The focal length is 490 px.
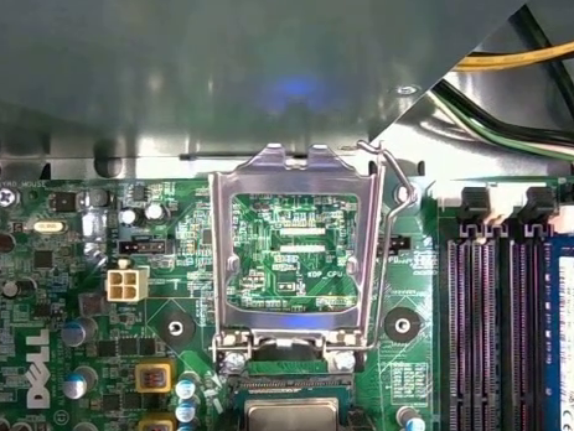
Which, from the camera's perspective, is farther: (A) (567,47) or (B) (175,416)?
(B) (175,416)

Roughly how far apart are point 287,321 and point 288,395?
0.024 meters

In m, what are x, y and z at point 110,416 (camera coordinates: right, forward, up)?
(-0.059, 0.157, -0.067)

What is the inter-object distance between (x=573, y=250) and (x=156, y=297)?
0.129 metres

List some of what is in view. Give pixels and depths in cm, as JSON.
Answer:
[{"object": "green motherboard", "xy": [31, 307], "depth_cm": 15.8}]

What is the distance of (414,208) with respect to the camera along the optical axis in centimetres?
16.6

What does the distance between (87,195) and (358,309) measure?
96 millimetres

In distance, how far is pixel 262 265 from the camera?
0.162 meters

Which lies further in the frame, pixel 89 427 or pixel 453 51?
pixel 89 427

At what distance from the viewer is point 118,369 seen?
0.158 metres

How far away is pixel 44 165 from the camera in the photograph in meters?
0.168

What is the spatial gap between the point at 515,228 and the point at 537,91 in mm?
56

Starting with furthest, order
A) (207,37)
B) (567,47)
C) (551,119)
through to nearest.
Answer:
(551,119)
(567,47)
(207,37)

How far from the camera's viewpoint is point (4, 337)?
0.157 m

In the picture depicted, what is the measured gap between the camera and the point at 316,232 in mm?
164

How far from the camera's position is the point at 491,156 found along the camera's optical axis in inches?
6.89

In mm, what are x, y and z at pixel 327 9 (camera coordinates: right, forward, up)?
(5, 63, 26)

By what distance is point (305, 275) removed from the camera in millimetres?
163
